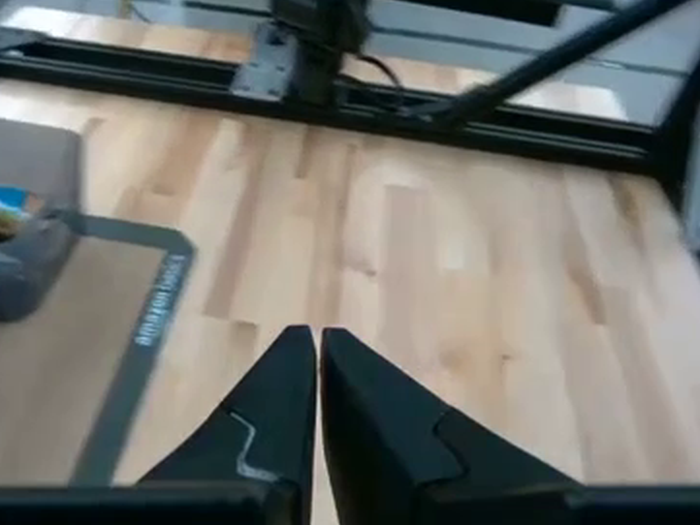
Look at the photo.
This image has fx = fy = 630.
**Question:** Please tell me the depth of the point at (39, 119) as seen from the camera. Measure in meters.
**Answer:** About 0.594 meters.

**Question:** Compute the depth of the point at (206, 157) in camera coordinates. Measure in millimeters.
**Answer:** It's about 591 millimeters away.

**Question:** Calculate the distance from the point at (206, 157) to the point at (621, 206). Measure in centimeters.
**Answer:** My estimate is 40.0 centimeters.

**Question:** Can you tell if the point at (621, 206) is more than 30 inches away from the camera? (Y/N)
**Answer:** N

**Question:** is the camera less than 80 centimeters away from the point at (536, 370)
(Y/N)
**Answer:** Y

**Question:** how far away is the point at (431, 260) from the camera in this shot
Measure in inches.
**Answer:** It's roughly 21.2 inches from the lens.

